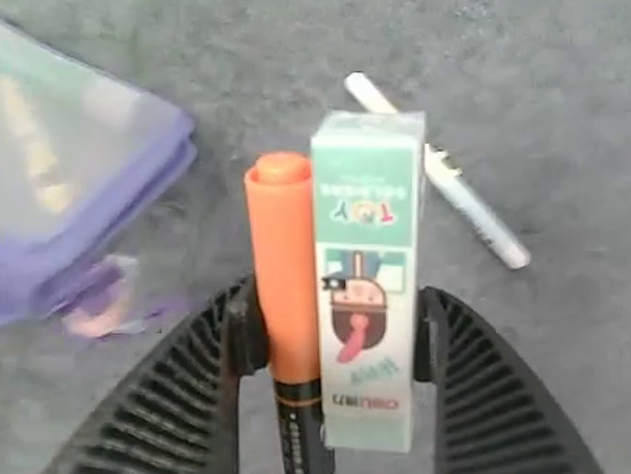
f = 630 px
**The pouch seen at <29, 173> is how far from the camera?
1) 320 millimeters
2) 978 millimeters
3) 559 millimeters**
1)

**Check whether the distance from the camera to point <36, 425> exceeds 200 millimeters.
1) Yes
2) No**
1)

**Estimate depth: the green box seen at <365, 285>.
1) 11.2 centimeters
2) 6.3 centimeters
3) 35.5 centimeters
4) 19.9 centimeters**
1)

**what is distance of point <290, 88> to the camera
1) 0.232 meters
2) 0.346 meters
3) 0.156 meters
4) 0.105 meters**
2)

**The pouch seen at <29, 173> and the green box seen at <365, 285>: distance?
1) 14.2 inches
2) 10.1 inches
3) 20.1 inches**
2)

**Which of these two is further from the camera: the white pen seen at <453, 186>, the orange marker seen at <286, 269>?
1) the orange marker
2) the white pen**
2)

